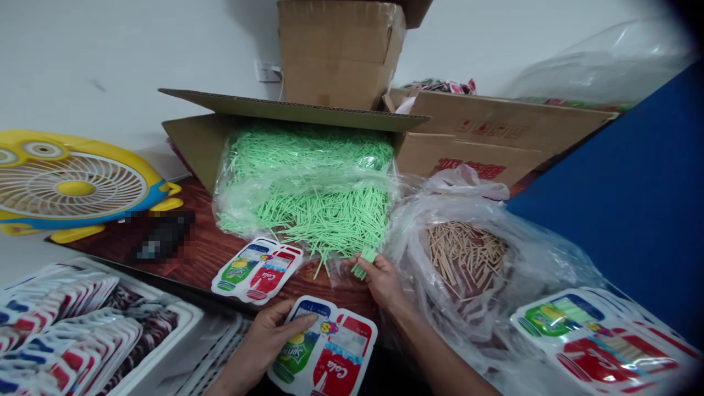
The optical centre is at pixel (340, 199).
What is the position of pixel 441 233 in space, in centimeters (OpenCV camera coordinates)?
(29.0, 13.0, 49.7)

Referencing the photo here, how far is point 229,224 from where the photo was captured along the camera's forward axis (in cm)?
45.0

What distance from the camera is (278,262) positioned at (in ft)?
1.22

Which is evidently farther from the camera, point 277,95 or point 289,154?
point 277,95

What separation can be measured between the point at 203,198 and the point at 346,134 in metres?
0.54

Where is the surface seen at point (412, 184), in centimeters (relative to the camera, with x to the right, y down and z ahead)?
(19.9, -5.6, 47.8)

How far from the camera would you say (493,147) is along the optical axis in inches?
22.35

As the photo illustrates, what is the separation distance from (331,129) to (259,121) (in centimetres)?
23.4

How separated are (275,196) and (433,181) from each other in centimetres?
44.3

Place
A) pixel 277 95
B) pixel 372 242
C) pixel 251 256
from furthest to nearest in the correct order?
pixel 277 95 → pixel 372 242 → pixel 251 256

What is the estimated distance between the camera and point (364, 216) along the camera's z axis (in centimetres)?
50.2

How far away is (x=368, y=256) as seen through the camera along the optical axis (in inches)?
13.39

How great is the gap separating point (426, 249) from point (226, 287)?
45.7cm

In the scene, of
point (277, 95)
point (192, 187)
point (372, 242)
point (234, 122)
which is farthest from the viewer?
point (277, 95)

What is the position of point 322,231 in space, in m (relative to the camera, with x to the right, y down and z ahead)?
(-0.047, 0.110, 0.441)

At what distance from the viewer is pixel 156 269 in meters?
0.36

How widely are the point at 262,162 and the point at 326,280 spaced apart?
44.4cm

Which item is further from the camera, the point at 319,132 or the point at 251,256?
the point at 319,132

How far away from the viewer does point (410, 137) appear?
461mm

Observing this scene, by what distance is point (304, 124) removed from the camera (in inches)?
22.97

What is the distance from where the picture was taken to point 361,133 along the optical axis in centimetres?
58.1

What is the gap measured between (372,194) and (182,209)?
56.5cm

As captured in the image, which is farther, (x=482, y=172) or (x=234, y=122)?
(x=482, y=172)
